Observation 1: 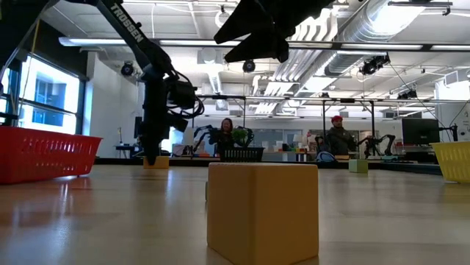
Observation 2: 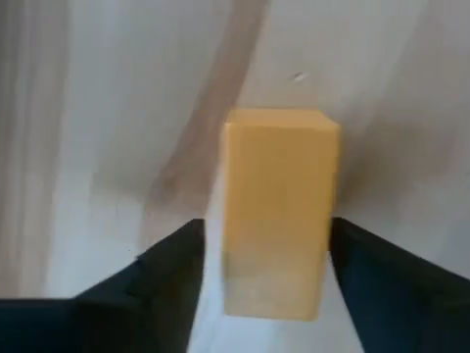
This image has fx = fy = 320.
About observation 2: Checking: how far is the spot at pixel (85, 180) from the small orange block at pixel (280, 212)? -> 7.5 cm.
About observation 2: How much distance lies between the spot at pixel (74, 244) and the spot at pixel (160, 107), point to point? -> 6.7 cm.
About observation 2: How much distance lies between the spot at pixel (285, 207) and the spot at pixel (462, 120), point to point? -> 6.5 cm.
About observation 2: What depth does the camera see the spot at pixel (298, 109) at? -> 10.1 cm.
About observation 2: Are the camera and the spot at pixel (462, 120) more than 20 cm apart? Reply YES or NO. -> NO.
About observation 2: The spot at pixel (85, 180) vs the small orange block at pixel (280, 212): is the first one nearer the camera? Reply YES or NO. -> NO.
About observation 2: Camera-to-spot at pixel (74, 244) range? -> 12.7 cm.
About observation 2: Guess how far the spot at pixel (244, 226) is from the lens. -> 8.6 cm.
